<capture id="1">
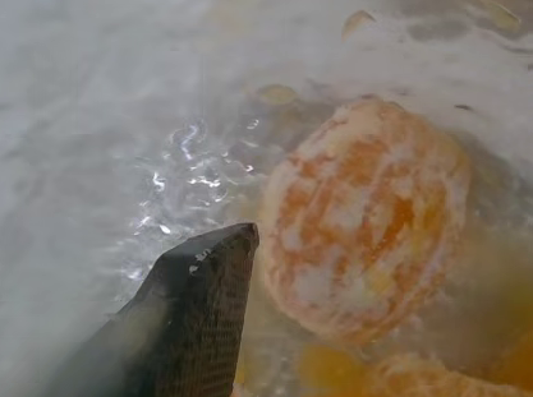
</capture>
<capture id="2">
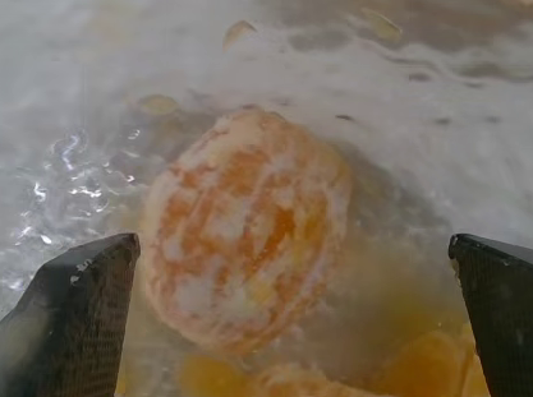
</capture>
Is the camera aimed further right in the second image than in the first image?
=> yes
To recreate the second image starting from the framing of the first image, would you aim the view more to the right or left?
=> right
